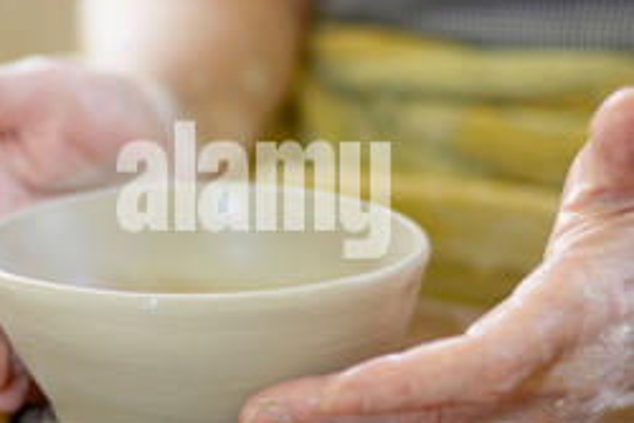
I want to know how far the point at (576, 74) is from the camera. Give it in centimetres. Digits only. 108.5
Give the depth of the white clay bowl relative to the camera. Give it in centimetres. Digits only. 75.2
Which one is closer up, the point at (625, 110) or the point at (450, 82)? point at (625, 110)
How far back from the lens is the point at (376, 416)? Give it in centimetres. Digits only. 75.0
